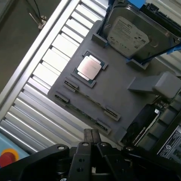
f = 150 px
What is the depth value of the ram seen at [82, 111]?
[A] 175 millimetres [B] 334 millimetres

B

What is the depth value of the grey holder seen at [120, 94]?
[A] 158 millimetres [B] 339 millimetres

B

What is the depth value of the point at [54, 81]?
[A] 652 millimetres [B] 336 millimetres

B

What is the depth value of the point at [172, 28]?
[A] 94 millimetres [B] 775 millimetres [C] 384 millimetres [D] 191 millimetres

D

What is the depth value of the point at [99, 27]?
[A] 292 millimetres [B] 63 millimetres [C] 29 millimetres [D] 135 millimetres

A

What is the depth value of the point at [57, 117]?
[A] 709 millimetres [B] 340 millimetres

B

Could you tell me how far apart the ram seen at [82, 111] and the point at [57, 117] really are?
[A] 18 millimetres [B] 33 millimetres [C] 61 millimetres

C

